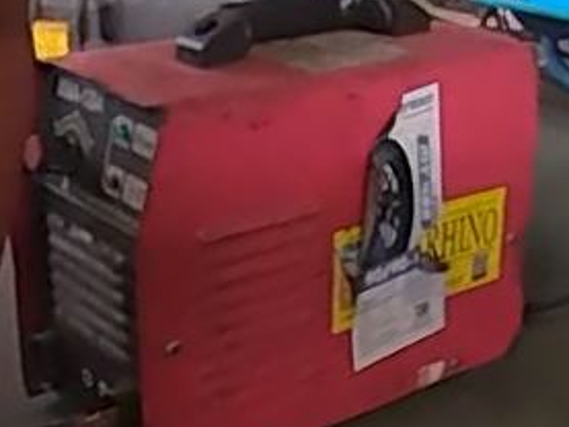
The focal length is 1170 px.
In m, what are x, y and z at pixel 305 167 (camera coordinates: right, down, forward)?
(0.010, -0.023, 0.576)

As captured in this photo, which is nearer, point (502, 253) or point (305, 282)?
point (305, 282)

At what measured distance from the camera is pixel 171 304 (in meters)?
0.553

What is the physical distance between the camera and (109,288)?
586 mm

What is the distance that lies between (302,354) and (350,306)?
0.037m

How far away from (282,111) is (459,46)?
12.1 cm

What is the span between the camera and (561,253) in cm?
93.6

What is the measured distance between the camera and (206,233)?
55.7 cm

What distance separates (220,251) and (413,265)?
0.432 ft

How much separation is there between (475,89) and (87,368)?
25.8cm

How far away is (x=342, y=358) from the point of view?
0.636 metres

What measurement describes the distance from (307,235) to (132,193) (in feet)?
0.295

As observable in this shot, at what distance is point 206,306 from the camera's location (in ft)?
1.861

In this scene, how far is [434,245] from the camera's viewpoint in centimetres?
65.0

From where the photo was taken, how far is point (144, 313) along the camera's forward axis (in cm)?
55.0

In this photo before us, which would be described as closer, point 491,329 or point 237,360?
point 237,360

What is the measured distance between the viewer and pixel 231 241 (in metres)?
0.563

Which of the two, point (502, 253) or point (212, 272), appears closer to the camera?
point (212, 272)

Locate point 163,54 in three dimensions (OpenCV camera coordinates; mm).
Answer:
(-60, -80, 597)

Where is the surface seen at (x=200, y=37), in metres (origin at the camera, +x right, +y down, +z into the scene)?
(-0.042, -0.089, 0.600)

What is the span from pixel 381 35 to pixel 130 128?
0.161 meters
